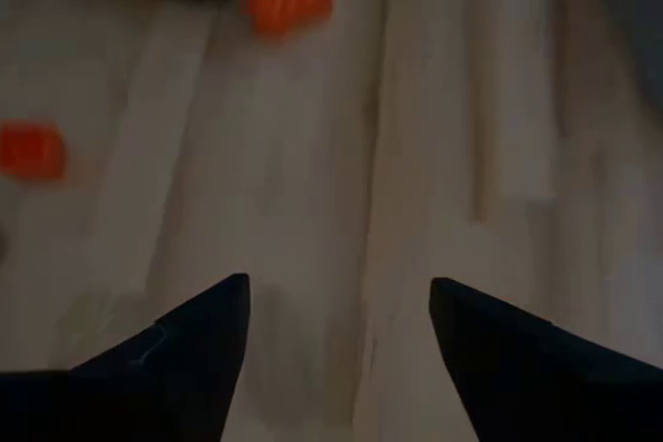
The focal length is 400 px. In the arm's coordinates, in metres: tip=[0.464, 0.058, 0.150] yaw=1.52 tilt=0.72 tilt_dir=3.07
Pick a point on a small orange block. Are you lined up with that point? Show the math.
Small orange block: at (28, 147)
Going straight down, the gripper lands at: (319, 337)
Error right in the image ~ -0.192 m
Error up in the image ~ 0.115 m
Image right, in the arm's axes = (cos(yaw), sin(yaw)) = (cos(1.52), sin(1.52)) = (0.051, 0.999)
Image up, in the arm's axes = (-sin(yaw), cos(yaw)) = (-0.999, 0.051)
Move = error right * image right + error up * image up = -0.192 * (0.051, 0.999) + 0.115 * (-0.999, 0.051) = (-0.125, -0.186) m
Goal = tip + move = (0.464, 0.058) + (-0.125, -0.186) = (0.339, -0.128) m
Length of the move = sqrt((-0.125)**2 + (-0.186)**2) = 0.224 m
Lined up (within 0.02 m)? 0.224 >= 0.02, so no
